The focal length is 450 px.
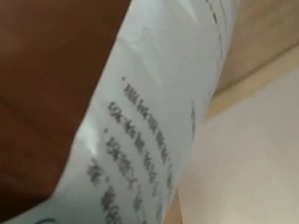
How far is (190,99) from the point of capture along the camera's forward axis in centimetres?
9.3

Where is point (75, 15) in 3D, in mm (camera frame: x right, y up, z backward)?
(-12, 16, -75)

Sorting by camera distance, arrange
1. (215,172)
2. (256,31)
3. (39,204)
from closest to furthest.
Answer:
(39,204) → (256,31) → (215,172)

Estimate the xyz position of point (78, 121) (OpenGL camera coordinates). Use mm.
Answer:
(-10, -1, -64)

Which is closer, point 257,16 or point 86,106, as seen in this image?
point 86,106

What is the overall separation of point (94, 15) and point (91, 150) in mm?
25

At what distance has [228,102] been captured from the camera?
0.28 meters

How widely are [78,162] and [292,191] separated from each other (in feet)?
1.43

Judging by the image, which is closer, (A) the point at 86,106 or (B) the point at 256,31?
(A) the point at 86,106

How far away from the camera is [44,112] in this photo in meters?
0.06

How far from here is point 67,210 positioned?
2.31 inches

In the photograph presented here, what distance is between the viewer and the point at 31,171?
0.186ft

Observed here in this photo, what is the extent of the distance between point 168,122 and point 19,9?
33 mm

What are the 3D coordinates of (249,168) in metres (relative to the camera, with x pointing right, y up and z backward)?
(0.108, -0.063, -0.512)

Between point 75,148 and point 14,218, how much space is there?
0.52 inches

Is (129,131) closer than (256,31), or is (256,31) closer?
(129,131)

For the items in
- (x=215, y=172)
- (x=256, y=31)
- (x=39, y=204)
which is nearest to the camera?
(x=39, y=204)

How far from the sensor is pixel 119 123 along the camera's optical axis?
0.07 m

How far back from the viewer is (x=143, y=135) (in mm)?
75

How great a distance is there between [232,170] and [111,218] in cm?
47.2

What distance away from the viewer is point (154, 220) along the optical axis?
0.08 meters

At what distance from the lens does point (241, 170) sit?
1.697 ft

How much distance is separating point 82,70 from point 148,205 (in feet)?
0.09
